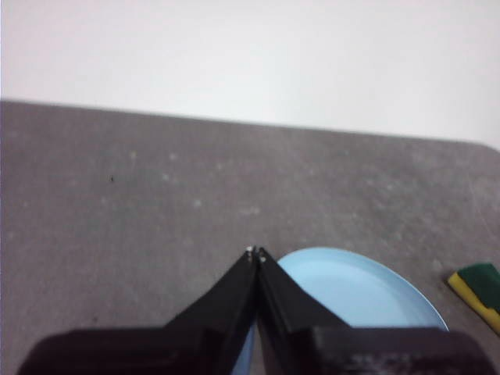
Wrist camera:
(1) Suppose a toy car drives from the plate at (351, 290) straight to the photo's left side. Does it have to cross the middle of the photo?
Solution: yes
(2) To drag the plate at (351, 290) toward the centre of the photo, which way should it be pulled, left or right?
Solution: left
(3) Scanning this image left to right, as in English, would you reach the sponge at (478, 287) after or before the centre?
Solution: after
